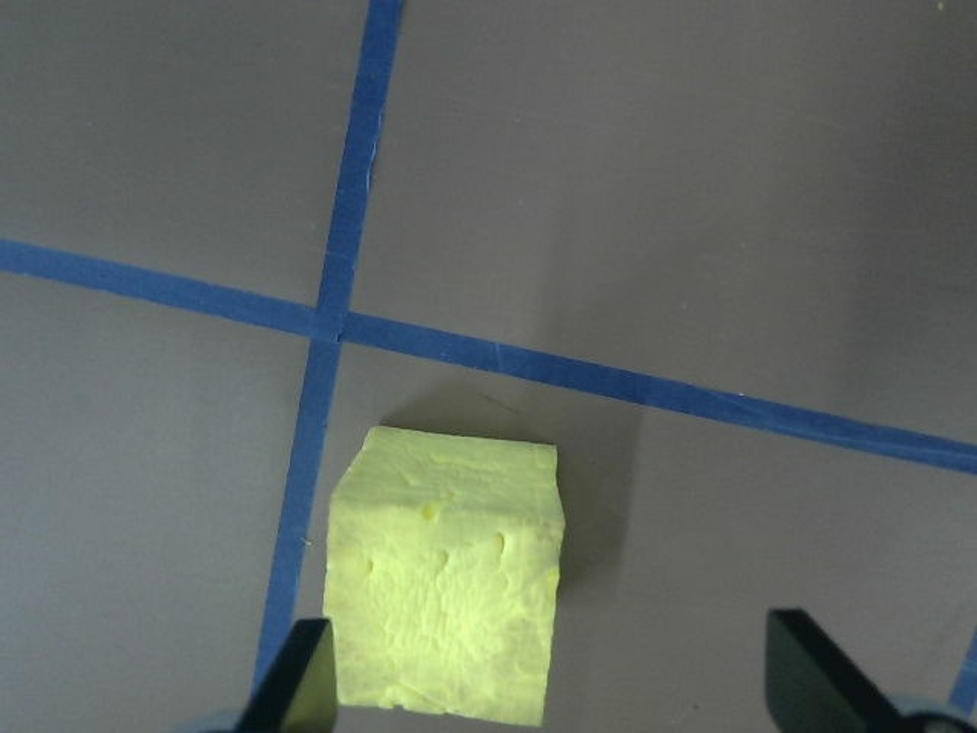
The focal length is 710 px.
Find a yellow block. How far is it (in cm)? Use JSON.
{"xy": [446, 613], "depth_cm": 18.2}
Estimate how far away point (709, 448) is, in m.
0.233
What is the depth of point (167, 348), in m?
0.229
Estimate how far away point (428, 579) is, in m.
0.180
